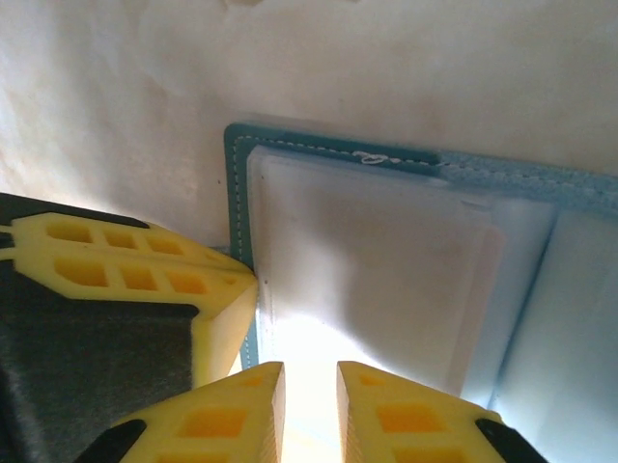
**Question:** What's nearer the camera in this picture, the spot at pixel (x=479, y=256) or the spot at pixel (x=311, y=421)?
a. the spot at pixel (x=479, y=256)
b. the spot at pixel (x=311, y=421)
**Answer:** a. the spot at pixel (x=479, y=256)

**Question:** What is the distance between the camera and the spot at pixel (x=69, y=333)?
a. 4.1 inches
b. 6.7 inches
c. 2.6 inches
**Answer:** c. 2.6 inches

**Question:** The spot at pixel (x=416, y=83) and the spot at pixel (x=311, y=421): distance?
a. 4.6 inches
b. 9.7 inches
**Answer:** a. 4.6 inches

